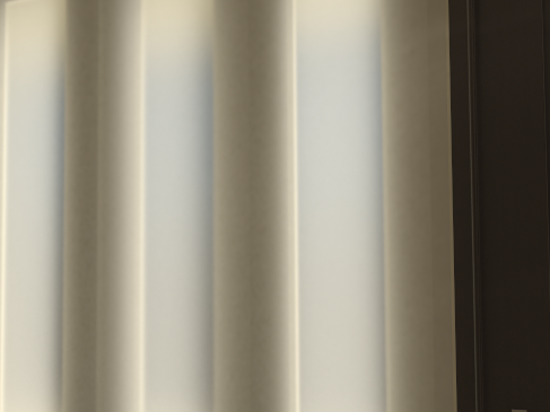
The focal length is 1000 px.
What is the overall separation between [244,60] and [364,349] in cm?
88

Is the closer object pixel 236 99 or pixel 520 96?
pixel 520 96

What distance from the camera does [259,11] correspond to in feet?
9.19

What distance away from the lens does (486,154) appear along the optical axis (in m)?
2.47

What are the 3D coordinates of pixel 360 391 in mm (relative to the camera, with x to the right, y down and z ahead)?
(221, 476, 2568)

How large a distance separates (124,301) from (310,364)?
648 millimetres

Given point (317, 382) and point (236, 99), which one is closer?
point (317, 382)

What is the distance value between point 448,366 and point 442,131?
0.58 m

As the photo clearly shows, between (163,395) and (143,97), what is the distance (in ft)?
2.88

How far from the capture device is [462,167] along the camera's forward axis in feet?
8.14

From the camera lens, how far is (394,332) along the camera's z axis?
8.29ft

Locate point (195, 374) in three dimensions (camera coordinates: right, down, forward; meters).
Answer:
(-0.22, 0.48, 2.84)

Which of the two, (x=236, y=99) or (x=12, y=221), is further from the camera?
(x=12, y=221)

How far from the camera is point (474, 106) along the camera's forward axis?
2474mm

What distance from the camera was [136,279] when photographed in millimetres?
2968

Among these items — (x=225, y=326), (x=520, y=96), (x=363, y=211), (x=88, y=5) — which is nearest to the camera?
(x=520, y=96)

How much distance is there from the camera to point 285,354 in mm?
2691

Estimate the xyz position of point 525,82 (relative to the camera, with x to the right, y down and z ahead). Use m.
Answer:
(0.61, -0.30, 2.43)

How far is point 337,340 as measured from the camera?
2.61m

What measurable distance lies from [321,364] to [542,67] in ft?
3.10

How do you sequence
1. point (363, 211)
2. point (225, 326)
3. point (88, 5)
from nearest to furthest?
point (363, 211) → point (225, 326) → point (88, 5)

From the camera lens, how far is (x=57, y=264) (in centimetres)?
313

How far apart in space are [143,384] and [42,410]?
0.41 metres
